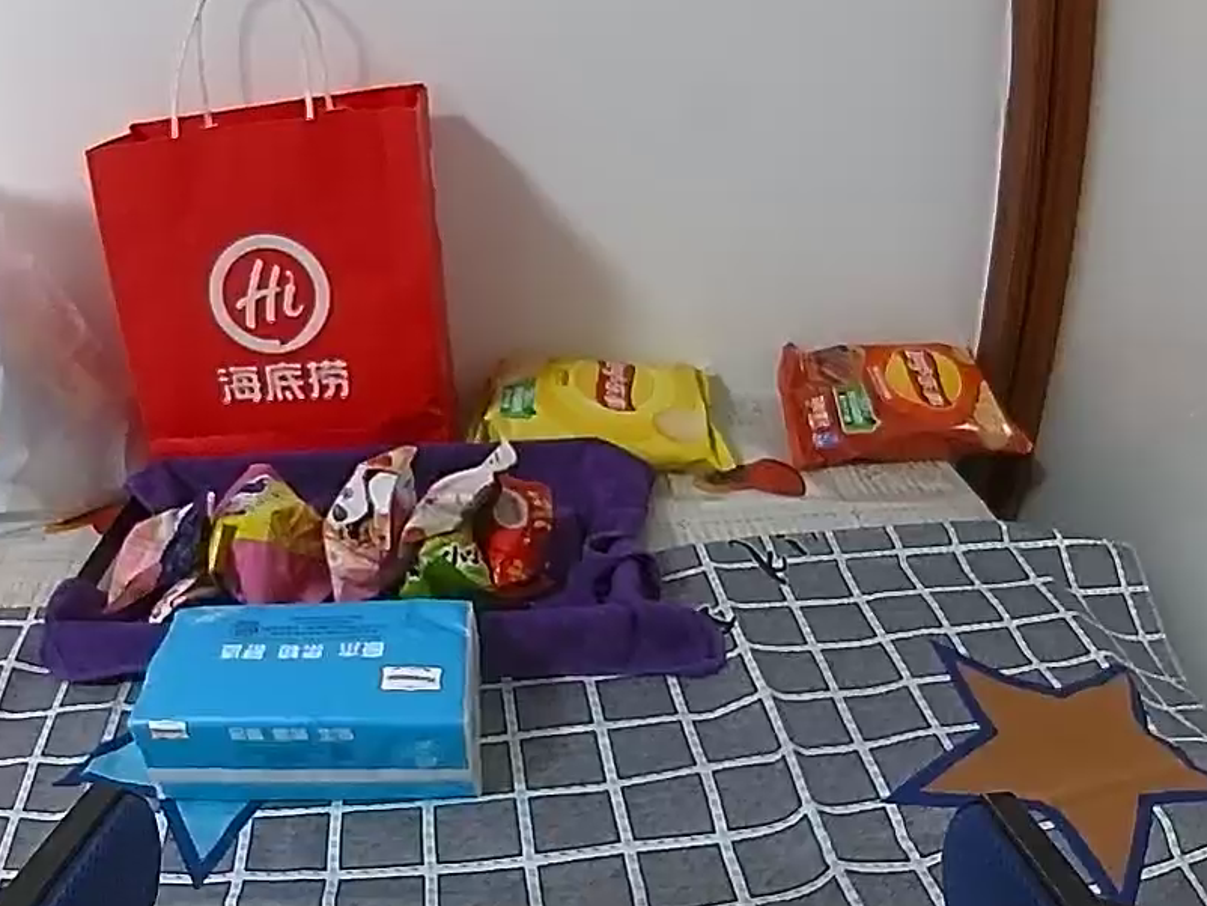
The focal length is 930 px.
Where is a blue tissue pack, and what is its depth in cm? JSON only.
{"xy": [262, 703], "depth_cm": 38.8}
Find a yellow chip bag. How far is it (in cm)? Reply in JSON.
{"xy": [655, 411], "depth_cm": 67.5}
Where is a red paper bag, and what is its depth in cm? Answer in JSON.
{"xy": [271, 249], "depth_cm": 56.7}
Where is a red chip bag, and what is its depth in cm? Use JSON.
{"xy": [855, 405], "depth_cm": 68.2}
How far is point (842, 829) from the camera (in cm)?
38.0
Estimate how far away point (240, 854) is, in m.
0.383
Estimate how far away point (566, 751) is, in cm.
43.8
